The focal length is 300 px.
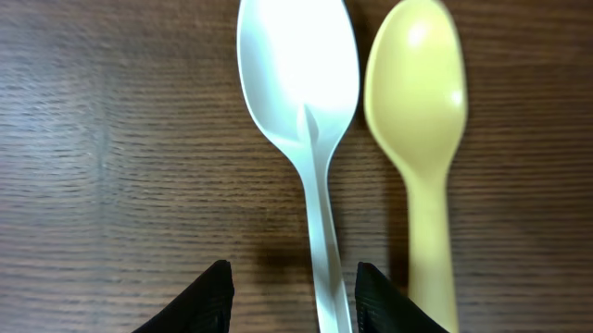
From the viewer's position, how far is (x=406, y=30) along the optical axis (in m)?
0.091

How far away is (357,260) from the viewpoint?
4.28 inches

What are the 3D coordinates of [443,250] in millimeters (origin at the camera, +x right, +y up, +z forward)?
(49, -28, 97)

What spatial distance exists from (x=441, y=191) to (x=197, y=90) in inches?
3.44

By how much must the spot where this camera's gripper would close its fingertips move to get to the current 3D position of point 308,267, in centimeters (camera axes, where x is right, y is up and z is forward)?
(0.5, -0.2, 1.4)

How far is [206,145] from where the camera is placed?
0.342 feet

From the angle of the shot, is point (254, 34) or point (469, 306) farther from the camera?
point (469, 306)

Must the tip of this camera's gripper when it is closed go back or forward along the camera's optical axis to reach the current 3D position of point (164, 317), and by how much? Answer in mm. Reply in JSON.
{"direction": "back", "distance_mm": 35}

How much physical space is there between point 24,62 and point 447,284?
160mm

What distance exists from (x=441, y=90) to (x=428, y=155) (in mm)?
21

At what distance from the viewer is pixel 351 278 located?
0.358ft

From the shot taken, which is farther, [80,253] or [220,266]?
[80,253]

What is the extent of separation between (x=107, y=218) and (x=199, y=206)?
1.30 inches

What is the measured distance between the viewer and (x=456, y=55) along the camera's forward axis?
93 millimetres

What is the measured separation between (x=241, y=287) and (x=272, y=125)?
60 millimetres

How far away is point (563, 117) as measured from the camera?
10.7 centimetres

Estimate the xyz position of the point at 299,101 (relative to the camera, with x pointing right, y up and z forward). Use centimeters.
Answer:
(0.2, 2.0, 9.3)

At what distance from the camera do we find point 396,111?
0.095m

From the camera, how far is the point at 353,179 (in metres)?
0.106

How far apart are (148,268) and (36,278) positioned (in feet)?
0.131

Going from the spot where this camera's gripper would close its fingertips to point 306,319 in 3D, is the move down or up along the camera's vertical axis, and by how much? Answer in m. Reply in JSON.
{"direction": "down", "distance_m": 0.022}

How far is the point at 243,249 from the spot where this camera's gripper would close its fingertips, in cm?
2.2

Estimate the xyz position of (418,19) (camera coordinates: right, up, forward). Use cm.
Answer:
(3.8, 4.4, 9.1)

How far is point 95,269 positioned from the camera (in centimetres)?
10.6
